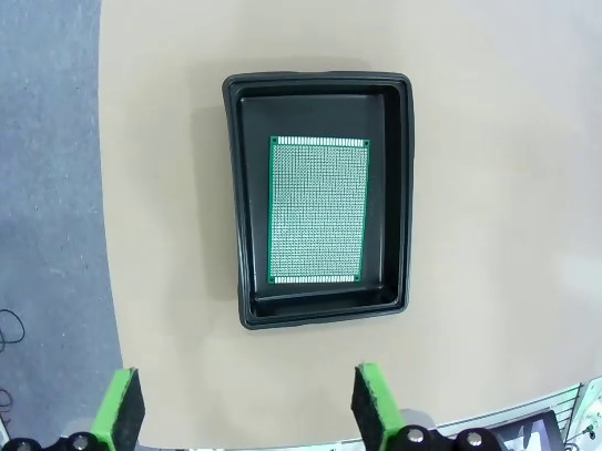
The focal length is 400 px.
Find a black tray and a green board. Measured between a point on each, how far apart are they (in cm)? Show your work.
Black tray: at (366, 105), depth ≈ 29.0 cm
Green board: at (317, 174), depth ≈ 30.6 cm
Difference in the image plane ≈ 6.6 cm
Depth difference = 30.6 - 29.0 = 1.6 cm
Total distance = √(difference in the image plane² + depth difference²) = √(6.6² + 1.6²) = 6.8 cm
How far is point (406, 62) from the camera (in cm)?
28.3
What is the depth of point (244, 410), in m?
0.37
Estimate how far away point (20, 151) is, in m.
1.09
